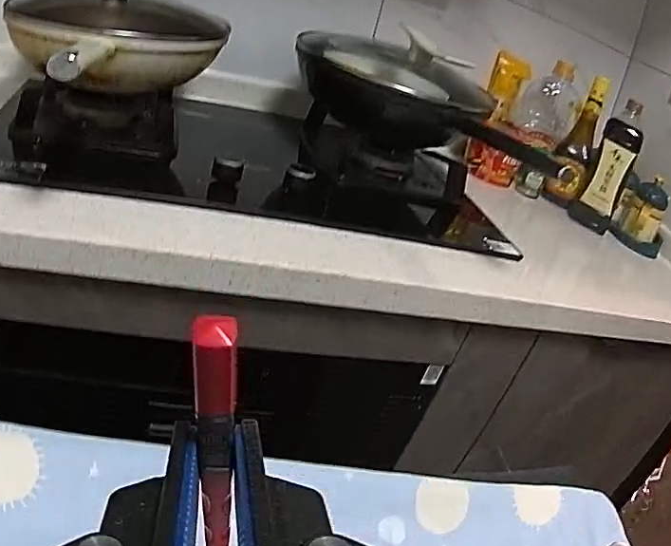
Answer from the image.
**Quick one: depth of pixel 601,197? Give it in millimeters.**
1050 millimeters

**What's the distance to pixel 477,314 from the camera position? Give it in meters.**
0.698 meters

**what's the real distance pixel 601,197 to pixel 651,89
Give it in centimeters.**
37.5 centimeters

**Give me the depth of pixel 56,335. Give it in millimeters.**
592 millimeters

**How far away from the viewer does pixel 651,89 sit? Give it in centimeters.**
117.1 centimeters

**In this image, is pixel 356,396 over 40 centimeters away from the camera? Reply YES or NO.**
YES

